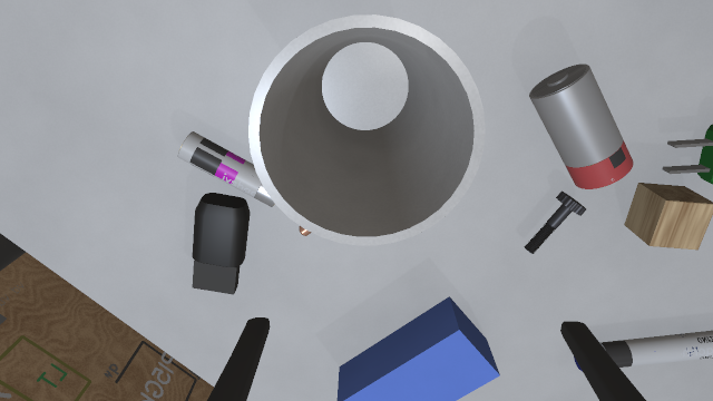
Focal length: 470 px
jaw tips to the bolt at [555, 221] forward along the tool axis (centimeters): 11.8
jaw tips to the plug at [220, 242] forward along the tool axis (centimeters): 10.8
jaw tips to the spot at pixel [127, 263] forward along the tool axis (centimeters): 12.4
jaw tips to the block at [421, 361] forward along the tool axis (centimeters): 10.0
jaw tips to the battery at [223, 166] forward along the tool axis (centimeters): 11.0
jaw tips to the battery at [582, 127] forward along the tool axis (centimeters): 10.1
